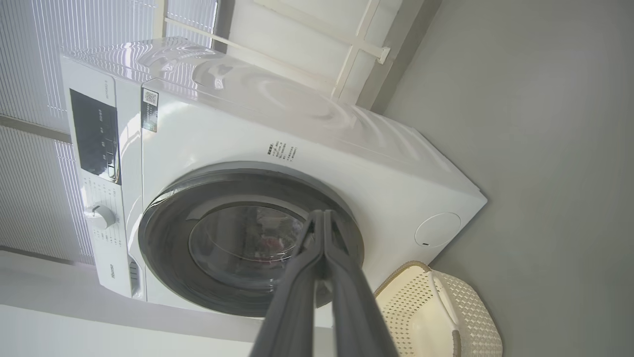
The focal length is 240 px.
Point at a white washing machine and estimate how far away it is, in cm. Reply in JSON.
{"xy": [219, 150], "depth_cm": 40.2}
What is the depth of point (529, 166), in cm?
42.9
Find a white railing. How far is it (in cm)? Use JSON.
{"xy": [359, 45], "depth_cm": 101.0}
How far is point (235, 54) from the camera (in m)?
1.013
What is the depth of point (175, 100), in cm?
36.3
